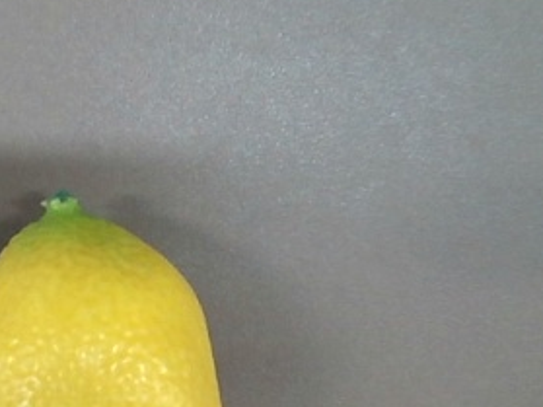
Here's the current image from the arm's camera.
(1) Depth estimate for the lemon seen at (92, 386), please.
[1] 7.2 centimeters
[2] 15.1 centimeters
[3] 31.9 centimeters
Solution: 2
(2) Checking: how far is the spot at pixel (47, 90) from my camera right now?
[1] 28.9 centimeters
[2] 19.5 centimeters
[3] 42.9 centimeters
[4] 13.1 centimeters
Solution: 2
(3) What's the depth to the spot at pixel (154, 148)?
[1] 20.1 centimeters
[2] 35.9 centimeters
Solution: 1
